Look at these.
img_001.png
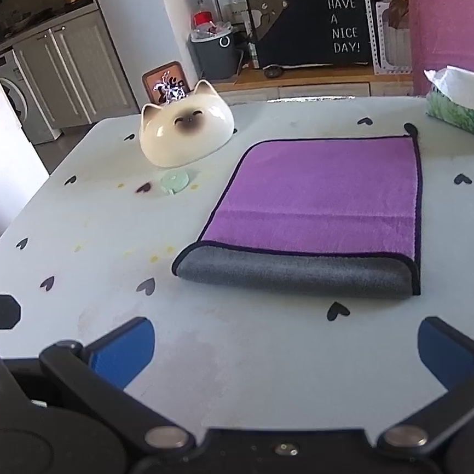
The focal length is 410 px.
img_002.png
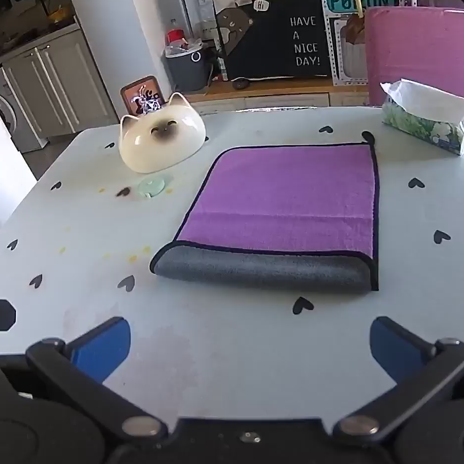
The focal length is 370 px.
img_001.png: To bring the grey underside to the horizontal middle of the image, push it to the left.
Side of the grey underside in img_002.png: right.
